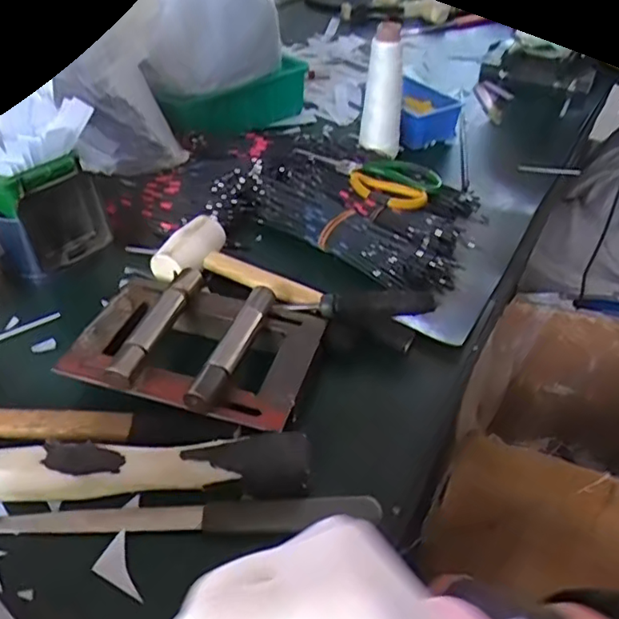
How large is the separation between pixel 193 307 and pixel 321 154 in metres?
0.33

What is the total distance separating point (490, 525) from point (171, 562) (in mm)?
724

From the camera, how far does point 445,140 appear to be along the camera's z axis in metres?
0.90

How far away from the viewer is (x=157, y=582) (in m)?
0.38

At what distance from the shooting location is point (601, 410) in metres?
1.22

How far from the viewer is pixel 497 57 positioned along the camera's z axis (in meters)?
1.17

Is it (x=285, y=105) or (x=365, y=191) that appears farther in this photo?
(x=285, y=105)

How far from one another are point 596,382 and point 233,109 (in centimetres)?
83.8

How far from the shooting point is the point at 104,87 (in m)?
0.66

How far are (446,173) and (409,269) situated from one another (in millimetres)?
374

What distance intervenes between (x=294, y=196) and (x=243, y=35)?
275 millimetres

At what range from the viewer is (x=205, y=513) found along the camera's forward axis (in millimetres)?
415

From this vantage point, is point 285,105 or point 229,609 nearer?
point 229,609

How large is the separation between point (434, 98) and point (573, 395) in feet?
2.11

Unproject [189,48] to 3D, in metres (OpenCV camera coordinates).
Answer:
(-0.156, -0.340, 0.780)

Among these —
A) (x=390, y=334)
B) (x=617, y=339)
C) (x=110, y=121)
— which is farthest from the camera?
(x=617, y=339)

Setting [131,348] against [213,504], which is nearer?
[213,504]

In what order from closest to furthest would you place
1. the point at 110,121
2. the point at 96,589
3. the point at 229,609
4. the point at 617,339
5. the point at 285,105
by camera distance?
the point at 229,609 → the point at 96,589 → the point at 110,121 → the point at 285,105 → the point at 617,339

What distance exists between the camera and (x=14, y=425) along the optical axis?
448mm

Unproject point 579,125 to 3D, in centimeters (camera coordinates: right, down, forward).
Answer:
(44.3, -30.1, 98.4)

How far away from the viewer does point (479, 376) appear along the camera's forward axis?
1.20 meters

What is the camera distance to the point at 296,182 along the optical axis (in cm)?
71.7

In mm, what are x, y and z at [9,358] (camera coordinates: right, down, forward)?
(-267, 44, 533)
